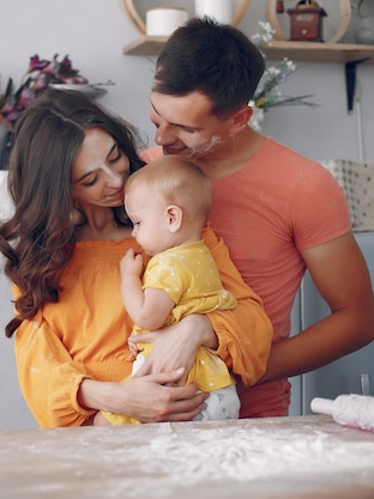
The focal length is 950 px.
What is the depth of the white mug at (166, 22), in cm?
312.3
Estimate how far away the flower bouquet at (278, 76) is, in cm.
324.8
